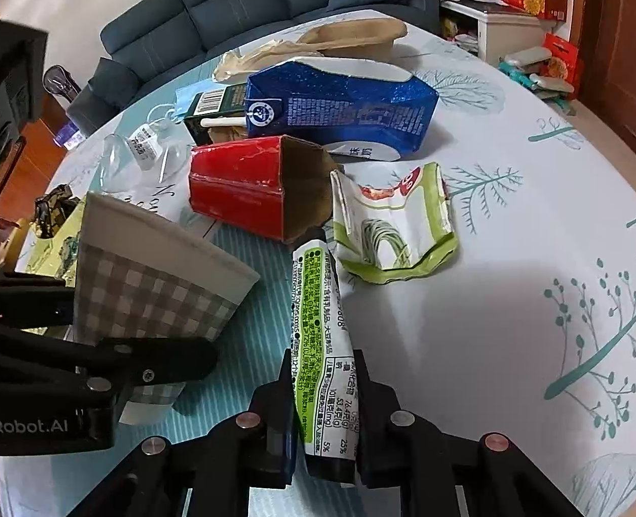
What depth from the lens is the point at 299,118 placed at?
0.574 feet

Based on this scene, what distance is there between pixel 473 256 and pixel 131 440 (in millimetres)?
238

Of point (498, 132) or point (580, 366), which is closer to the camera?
point (580, 366)

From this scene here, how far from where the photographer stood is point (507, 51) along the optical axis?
1269 mm

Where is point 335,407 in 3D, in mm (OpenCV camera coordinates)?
(5, 44, 83)

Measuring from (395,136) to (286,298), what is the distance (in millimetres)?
123

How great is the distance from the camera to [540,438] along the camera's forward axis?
0.327 feet

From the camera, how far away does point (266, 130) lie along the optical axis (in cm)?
18.2

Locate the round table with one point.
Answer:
(534, 252)

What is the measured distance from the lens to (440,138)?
215 millimetres

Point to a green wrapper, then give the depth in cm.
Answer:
(393,227), 17.7 cm

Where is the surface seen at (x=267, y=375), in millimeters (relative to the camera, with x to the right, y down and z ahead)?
(-26, 60, 151)

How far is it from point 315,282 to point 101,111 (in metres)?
2.100

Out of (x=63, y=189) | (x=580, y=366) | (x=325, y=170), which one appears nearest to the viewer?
(x=580, y=366)

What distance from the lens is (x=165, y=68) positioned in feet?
5.625

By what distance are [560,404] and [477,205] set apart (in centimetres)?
12.8

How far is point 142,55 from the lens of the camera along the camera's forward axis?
1585mm

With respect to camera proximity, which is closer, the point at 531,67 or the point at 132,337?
the point at 132,337

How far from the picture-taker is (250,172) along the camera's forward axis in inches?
6.76
